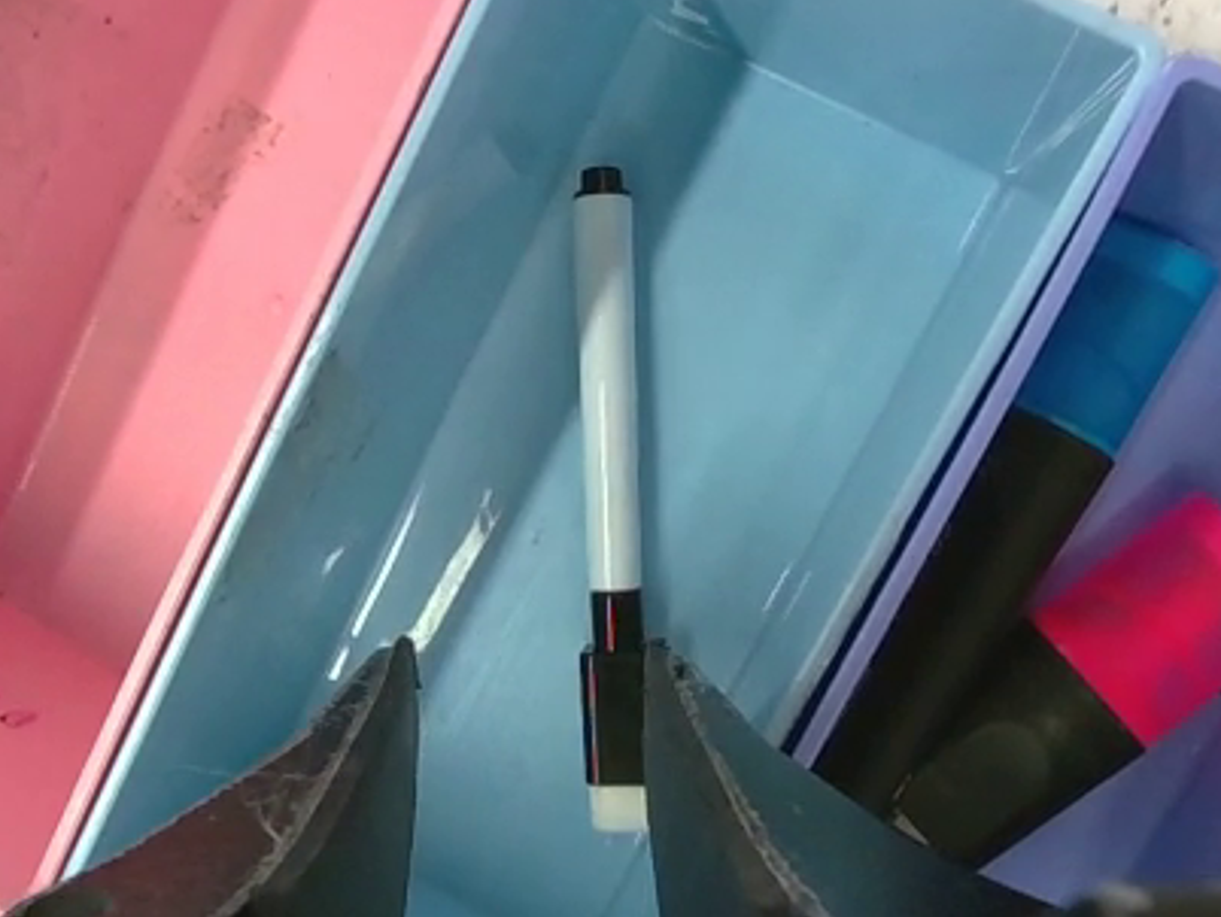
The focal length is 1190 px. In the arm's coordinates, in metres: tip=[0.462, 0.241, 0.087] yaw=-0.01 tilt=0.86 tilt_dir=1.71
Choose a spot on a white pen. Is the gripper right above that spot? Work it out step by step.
White pen: pixel (605, 250)
Where the gripper would land: (588, 628)
Gap right in the image ≈ 0.003 m
Gap up in the image ≈ 0.064 m
Image right, in the arm's axes = (cos(yaw), sin(yaw)) = (cos(-0.01), sin(-0.01)) = (1.000, -0.010)
Image up, in the arm's axes = (-sin(yaw), cos(yaw)) = (0.010, 1.000)
Move = gap right × image right + gap up × image up = 0.003 × (1.000, -0.010) + 0.064 × (0.010, 1.000) = (0.004, 0.064) m
Target = tip + move = (0.462, 0.241) + (0.004, 0.064) = (0.466, 0.305) m
Distance to move = √(0.004² + 0.064²) = 0.064 m
Lined up (within 0.02 m)? 0.064 ≥ 0.02, so no
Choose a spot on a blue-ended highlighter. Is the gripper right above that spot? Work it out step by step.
Blue-ended highlighter: pixel (1140, 296)
Where the gripper would land: (588, 628)
Gap right in the image ≈ 0.084 m
Gap up in the image ≈ 0.052 m
Image right, in the arm's axes = (cos(yaw), sin(yaw)) = (cos(-0.01), sin(-0.01)) = (1.000, -0.010)
Image up, in the arm's axes = (-sin(yaw), cos(yaw)) = (0.010, 1.000)
Move = gap right × image right + gap up × image up = 0.084 × (1.000, -0.010) + 0.052 × (0.010, 1.000) = (0.085, 0.051) m
Target = tip + move = (0.462, 0.241) + (0.085, 0.051) = (0.547, 0.292) m
Distance to move = √(0.085² + 0.051²) = 0.099 m
Lined up (within 0.02 m)? 0.099 ≥ 0.02, so no
